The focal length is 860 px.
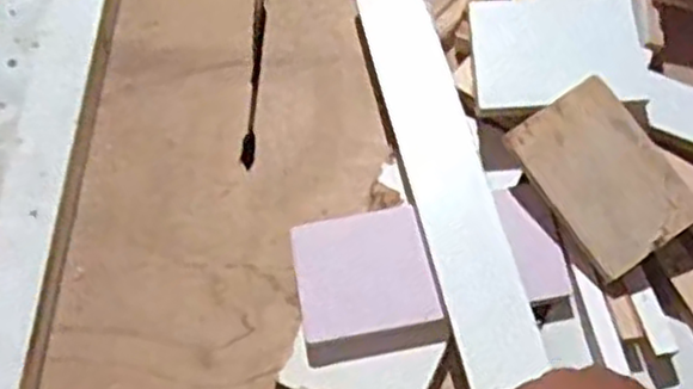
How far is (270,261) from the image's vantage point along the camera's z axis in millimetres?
778

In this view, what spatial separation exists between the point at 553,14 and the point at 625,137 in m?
0.159

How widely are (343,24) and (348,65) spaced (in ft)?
0.140

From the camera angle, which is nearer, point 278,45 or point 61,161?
point 61,161

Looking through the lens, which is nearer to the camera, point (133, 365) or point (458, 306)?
point (458, 306)

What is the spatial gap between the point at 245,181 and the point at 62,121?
0.170m

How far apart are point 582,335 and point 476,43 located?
266 mm

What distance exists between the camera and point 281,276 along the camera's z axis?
75.6cm

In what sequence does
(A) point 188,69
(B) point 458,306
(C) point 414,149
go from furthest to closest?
(A) point 188,69, (C) point 414,149, (B) point 458,306

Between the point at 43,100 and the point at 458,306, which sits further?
the point at 43,100

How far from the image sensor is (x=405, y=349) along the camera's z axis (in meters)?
0.701

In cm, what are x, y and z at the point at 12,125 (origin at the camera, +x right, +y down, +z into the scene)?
(-29.5, -6.1, 77.2)

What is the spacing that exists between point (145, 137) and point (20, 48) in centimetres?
14.0

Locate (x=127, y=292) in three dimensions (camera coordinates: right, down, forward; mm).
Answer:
(-191, 86, 762)

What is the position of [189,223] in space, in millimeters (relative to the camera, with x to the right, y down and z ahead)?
(-144, 27, 797)

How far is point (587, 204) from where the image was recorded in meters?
0.689

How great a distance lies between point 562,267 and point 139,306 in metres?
0.365

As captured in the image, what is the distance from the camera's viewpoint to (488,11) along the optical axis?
2.497 feet

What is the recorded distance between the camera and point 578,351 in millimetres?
671

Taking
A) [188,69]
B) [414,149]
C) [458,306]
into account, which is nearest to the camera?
[458,306]

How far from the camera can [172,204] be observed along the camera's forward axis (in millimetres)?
802

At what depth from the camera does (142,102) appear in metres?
0.829

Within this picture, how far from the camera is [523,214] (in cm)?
71.5
